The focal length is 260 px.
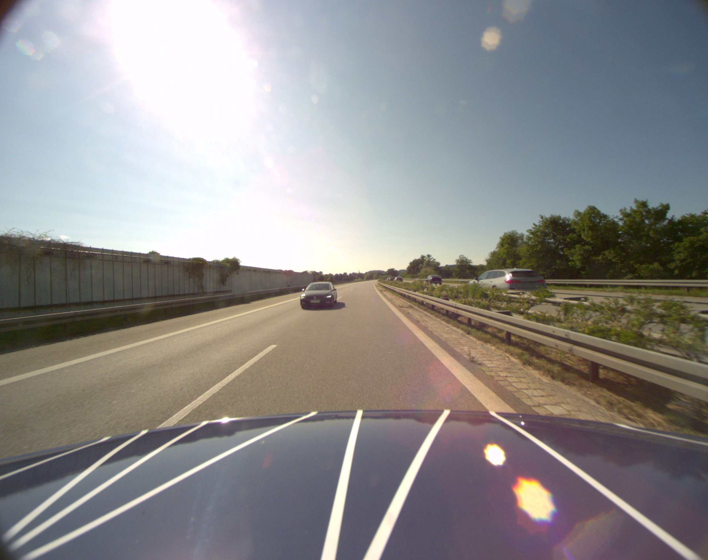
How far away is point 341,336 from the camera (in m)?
7.66

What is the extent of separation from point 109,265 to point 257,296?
1288cm

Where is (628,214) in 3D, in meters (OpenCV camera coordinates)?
(37.62, -8.87, 34.36)

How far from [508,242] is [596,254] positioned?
14.9 m

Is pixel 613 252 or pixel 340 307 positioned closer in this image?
pixel 340 307

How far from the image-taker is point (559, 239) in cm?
4147

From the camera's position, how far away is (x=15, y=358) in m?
6.18

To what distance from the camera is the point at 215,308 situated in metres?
16.0

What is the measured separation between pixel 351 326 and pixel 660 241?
47.5 metres

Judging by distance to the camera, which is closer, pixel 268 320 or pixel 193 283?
pixel 268 320

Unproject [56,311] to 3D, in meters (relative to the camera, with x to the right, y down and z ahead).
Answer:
(-10.56, 1.13, 9.42)

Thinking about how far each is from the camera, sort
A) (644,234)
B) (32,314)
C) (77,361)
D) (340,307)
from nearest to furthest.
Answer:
1. (77,361)
2. (32,314)
3. (340,307)
4. (644,234)

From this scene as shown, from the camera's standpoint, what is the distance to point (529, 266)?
147ft

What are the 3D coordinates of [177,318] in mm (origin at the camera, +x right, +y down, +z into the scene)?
(-8392, 1847, 12448)

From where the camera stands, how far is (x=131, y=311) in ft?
33.2

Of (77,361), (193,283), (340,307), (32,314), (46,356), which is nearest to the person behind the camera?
(77,361)

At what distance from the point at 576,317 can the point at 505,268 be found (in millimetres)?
49783

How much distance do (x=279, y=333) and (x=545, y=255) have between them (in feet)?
168

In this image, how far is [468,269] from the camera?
70725 millimetres

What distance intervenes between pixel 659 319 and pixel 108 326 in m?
14.7

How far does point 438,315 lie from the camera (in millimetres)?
10184

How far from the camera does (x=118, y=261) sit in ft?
38.9
